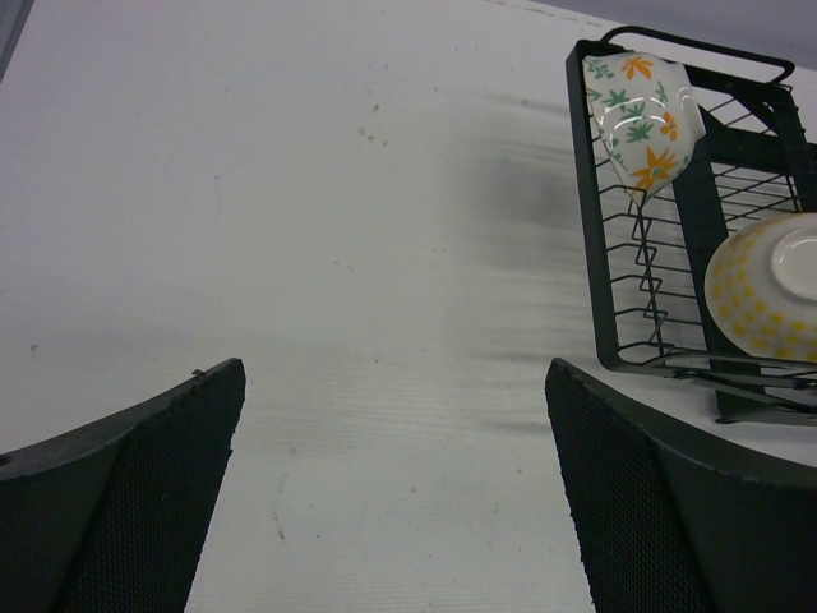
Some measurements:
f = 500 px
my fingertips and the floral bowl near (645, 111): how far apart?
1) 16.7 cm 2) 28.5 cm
2
